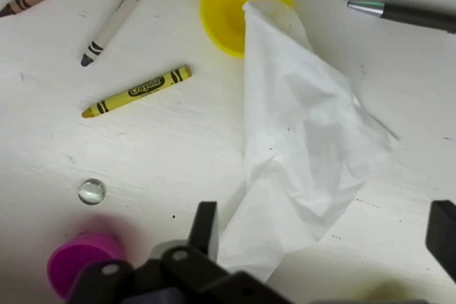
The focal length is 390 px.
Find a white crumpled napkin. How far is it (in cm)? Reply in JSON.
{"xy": [301, 144], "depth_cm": 31.7}
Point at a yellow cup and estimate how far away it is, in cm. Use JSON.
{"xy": [226, 10], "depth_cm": 27.5}
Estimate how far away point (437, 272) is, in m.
0.36
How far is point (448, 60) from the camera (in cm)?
29.8
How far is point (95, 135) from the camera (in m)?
0.31
